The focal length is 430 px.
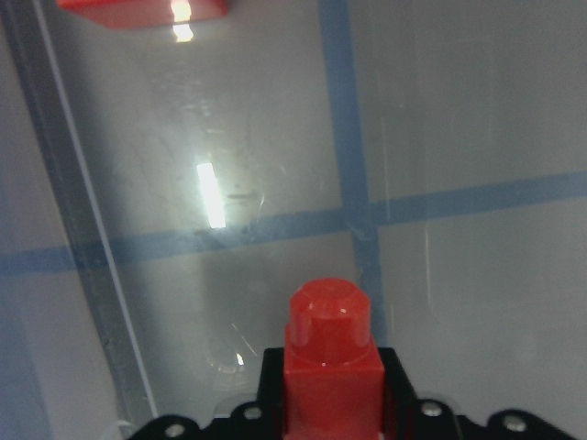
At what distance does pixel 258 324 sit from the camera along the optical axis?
16.7 centimetres

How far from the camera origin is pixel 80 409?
169 millimetres

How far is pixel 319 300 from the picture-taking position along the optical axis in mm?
132

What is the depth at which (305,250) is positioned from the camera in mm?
160

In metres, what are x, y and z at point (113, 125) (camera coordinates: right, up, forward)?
(-0.063, 0.033, 0.146)

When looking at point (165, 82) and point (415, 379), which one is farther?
point (415, 379)

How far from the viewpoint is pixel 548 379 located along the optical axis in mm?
177

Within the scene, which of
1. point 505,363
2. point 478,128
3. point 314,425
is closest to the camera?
point 314,425

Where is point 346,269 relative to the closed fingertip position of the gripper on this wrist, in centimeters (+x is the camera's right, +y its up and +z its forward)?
(0.7, 3.9, 0.2)

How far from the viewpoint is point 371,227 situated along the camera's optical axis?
0.520 feet

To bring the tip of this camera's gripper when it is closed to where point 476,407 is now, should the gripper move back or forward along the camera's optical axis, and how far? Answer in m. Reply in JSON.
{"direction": "forward", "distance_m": 0.019}

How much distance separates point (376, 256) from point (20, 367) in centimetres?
14.4

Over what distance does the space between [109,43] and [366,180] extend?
9.8 centimetres

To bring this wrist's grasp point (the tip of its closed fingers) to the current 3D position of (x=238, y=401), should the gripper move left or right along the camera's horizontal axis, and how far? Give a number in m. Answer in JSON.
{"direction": "left", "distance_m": 0.035}

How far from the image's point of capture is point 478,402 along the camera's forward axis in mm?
179

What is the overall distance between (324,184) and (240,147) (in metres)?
0.03

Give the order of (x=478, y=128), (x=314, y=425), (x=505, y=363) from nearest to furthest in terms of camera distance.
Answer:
1. (x=314, y=425)
2. (x=478, y=128)
3. (x=505, y=363)

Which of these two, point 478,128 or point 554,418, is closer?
point 478,128

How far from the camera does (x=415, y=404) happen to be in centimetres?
11.5

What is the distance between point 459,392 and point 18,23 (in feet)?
0.70

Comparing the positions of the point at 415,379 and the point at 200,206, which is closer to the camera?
the point at 200,206

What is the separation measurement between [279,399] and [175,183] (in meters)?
0.08

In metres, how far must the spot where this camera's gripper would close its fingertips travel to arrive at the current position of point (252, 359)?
0.03

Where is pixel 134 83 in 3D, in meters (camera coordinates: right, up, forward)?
(-0.054, 0.046, 0.143)

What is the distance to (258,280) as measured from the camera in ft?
0.53

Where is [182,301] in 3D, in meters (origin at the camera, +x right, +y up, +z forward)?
(-0.043, -0.030, 0.163)

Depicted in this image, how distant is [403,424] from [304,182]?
0.08m
